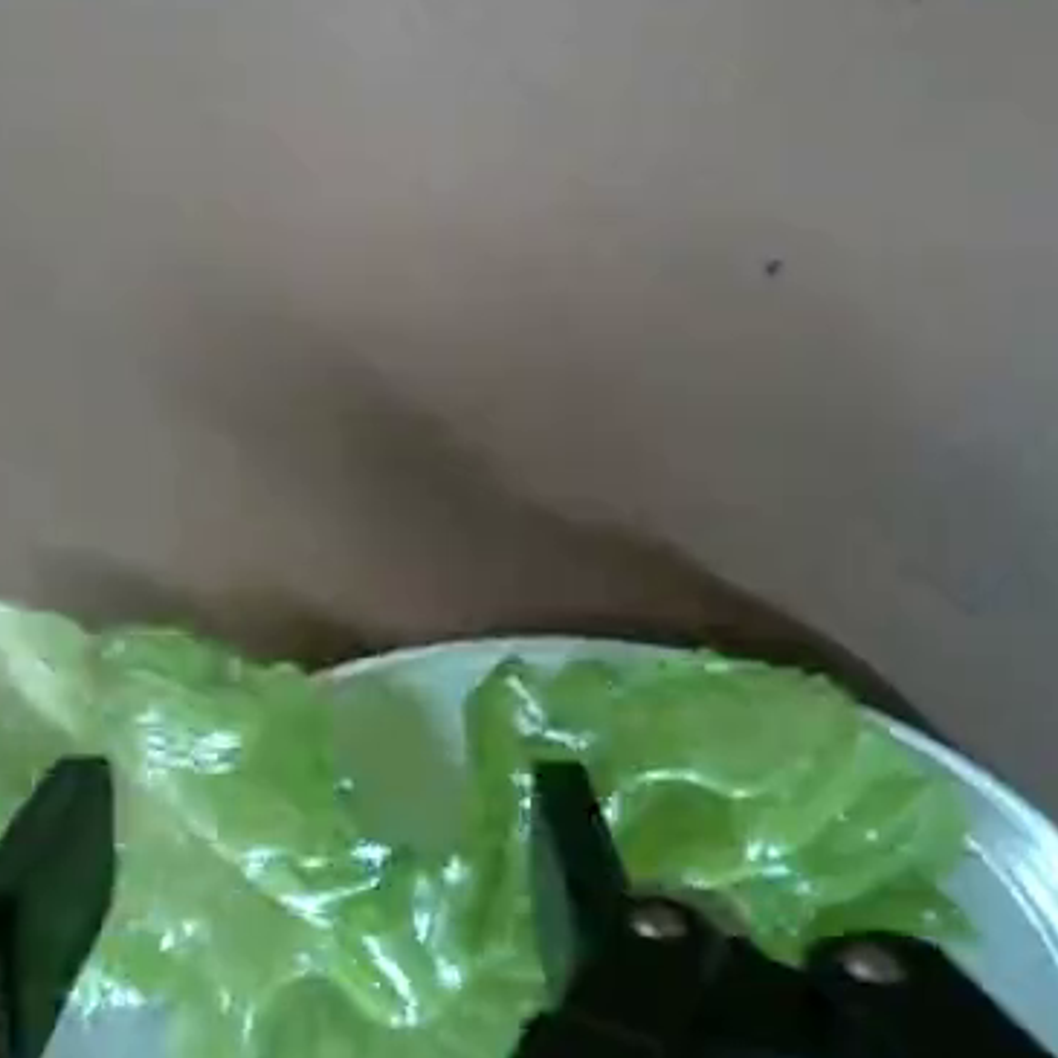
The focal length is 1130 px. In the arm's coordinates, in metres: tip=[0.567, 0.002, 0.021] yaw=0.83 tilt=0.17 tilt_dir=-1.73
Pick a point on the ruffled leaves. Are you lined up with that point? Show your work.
Ruffled leaves: pixel (320, 810)
Going straight down, the gripper lands at: (325, 806)
Error right in the image ≈ 0.001 m
Error up in the image ≈ 0.004 m
Image right, in the arm's axes = (cos(yaw), sin(yaw)) = (cos(0.83), sin(0.83)) = (0.675, 0.738)
Image up, in the arm's axes = (-sin(yaw), cos(yaw)) = (-0.738, 0.675)
Move = error right × image right + error up × image up = 0.001 × (0.675, 0.738) + 0.004 × (-0.738, 0.675) = (-0.002, 0.003) m
New position = tip + move = (0.567, 0.002) + (-0.002, 0.003) = (0.565, 0.005) m
Distance to move = √((-0.002)² + 0.003²) = 0.004 m
Lined up (within 0.02 m)? 0.004 < 0.02, so yes
